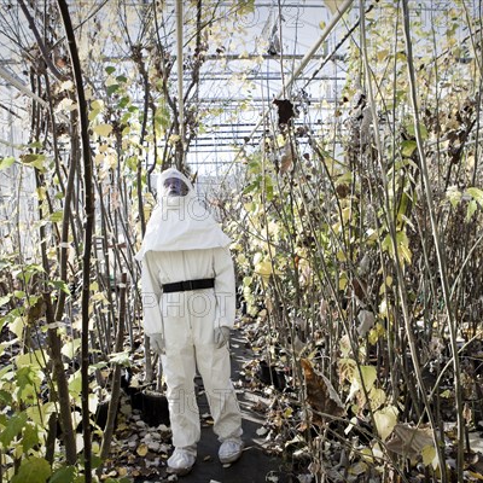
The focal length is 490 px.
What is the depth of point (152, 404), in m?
3.051
